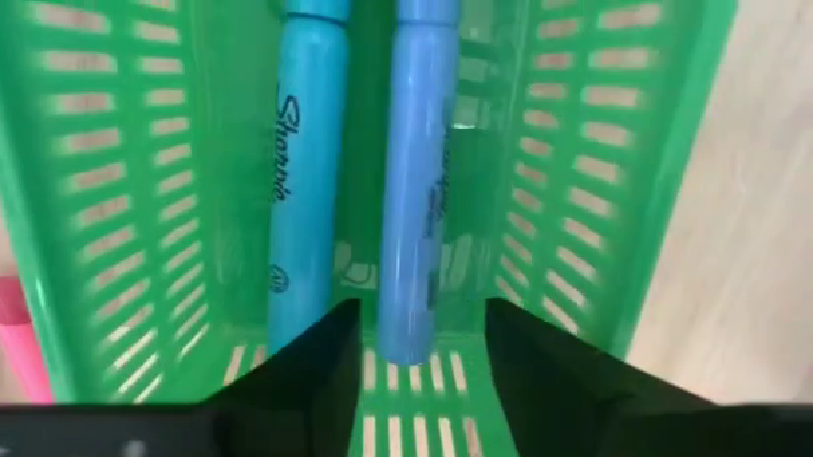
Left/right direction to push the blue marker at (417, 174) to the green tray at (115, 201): left.
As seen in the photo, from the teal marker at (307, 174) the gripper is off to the right.
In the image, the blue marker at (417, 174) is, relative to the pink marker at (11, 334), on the right.
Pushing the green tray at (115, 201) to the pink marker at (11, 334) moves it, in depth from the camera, farther
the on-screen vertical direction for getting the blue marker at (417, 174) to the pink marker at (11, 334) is down
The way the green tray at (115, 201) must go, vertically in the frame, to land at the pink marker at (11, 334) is down.
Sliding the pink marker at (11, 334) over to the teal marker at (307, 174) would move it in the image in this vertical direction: up.
